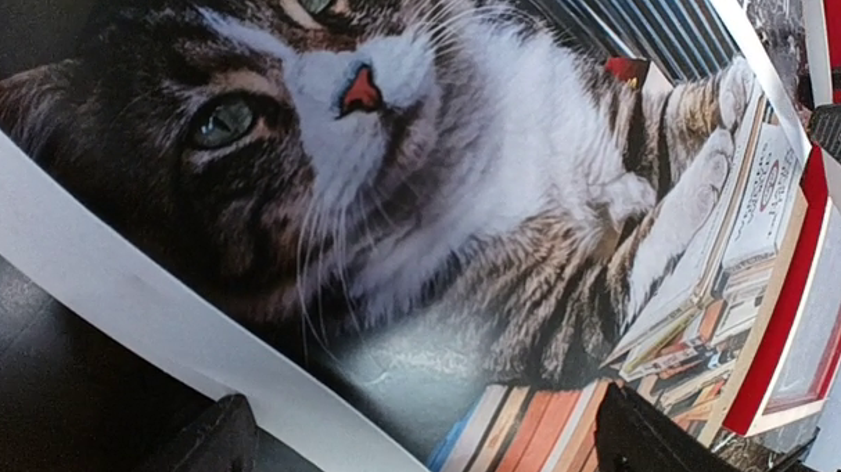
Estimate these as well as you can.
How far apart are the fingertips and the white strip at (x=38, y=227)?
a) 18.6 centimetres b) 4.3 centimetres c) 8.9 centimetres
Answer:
c) 8.9 centimetres
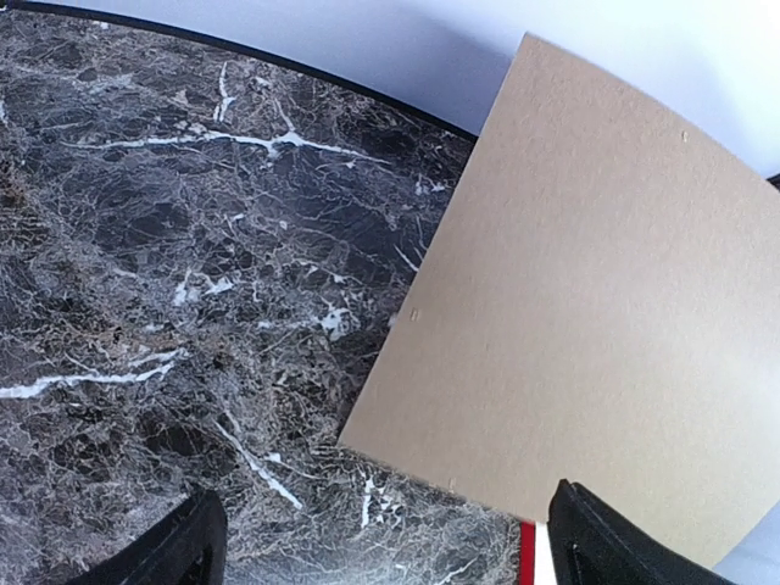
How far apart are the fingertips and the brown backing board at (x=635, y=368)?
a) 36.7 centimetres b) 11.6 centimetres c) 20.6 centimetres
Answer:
c) 20.6 centimetres
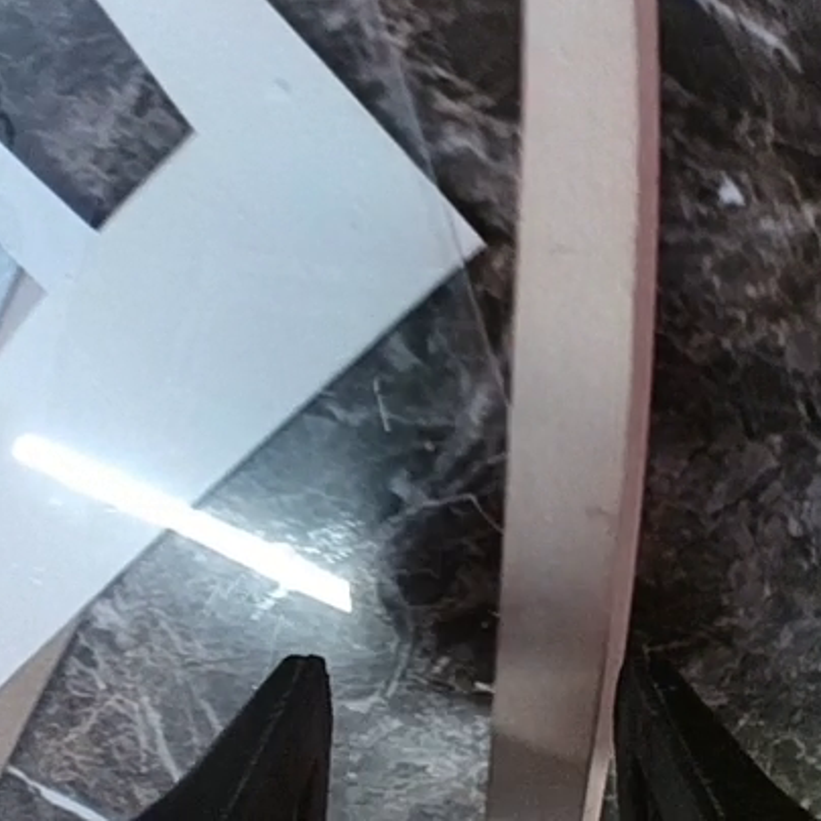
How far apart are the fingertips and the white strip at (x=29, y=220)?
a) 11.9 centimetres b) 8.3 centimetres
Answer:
a) 11.9 centimetres
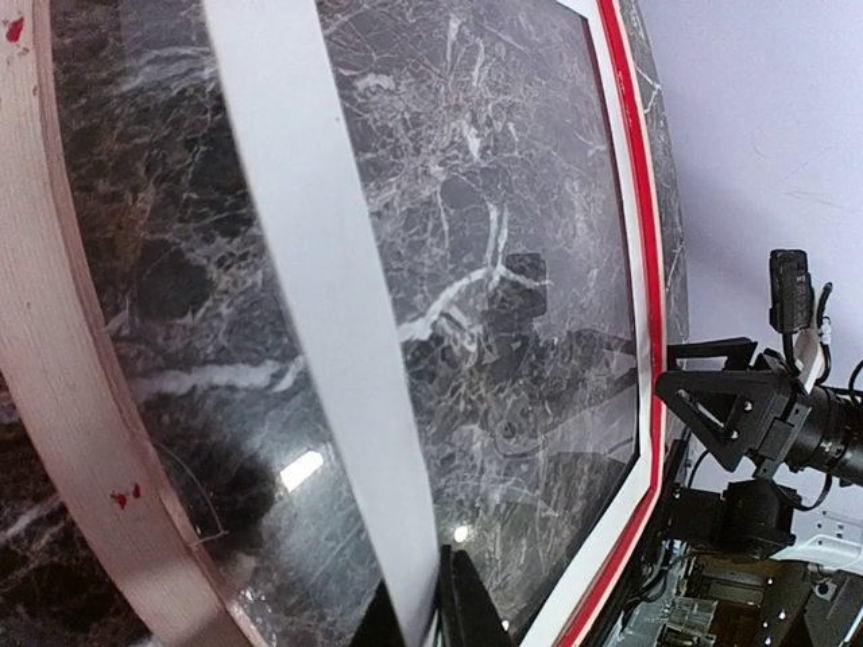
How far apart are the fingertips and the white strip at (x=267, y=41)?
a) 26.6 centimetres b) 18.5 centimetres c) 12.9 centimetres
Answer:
c) 12.9 centimetres
